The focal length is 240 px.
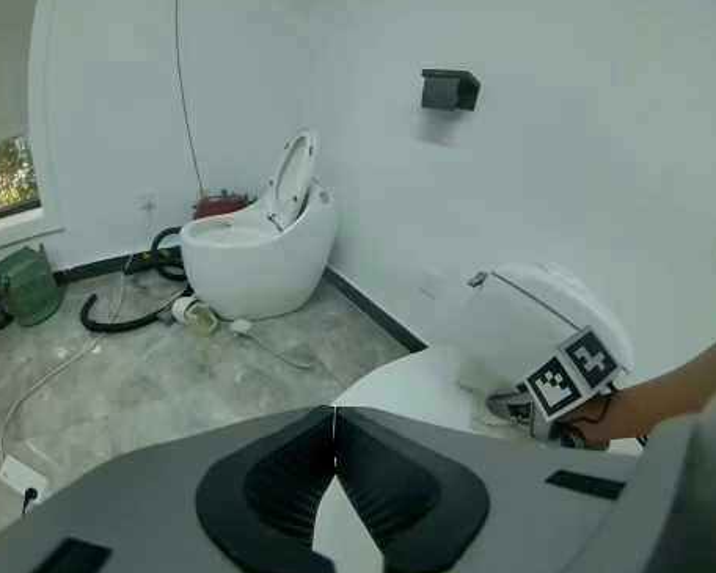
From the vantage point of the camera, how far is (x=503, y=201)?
70.3 centimetres

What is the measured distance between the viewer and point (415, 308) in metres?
1.067

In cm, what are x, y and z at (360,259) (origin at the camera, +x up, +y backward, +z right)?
(14.1, -124.4, 1.3)

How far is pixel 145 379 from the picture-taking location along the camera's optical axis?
0.637 m

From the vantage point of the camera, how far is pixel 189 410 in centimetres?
61.7

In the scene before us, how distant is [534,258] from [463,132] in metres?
0.488

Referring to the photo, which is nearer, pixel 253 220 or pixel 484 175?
pixel 484 175

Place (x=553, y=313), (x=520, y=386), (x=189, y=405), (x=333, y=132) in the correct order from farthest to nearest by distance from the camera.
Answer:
(x=333, y=132)
(x=189, y=405)
(x=553, y=313)
(x=520, y=386)

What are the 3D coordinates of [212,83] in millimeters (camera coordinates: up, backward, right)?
(1144, -924, -780)

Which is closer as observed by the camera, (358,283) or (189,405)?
(189,405)

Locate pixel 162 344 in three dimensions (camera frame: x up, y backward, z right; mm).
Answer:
(-247, -781, -809)

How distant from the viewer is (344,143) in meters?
1.110

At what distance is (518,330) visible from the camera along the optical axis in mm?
464

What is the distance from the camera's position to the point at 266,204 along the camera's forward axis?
3.511 ft

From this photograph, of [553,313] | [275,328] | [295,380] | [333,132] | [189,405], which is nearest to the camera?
[553,313]

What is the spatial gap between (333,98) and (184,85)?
832 mm

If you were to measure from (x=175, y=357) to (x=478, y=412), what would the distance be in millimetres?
1014

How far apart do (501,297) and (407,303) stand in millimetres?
609

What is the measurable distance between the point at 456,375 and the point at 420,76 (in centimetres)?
104.5

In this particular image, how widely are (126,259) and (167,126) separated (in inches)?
32.77

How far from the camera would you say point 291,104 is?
1.260 meters

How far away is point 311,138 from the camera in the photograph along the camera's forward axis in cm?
81.4

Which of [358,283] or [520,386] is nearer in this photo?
[520,386]
